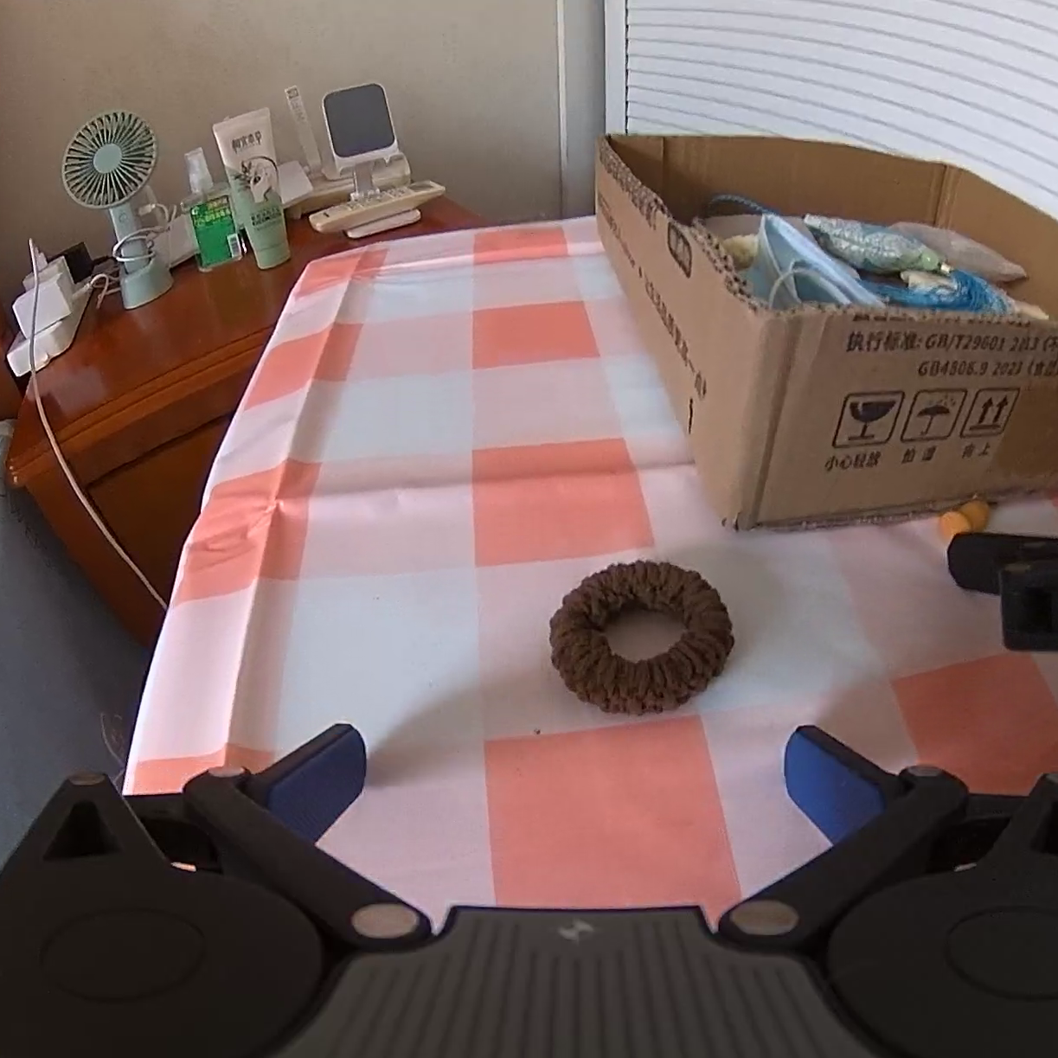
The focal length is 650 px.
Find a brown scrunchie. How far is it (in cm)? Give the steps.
Pixel: (613, 682)
Edges: (551, 644), (731, 629)
Span in the image = √((731 − 551)² + (644 − 629)²) = 181 px
Real span ≈ 4.5 cm
Distance from the camera = focal length × real span / span in the image = 650 × 4.5 / 181 = 16.2 cm
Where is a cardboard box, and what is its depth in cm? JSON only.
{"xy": [815, 413], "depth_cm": 15.9}
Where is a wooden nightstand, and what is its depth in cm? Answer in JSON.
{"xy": [142, 397], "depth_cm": 39.0}
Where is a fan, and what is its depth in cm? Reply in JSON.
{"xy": [108, 163], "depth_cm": 39.2}
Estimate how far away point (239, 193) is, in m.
0.44
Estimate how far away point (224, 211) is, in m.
0.48
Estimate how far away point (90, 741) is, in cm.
37.6
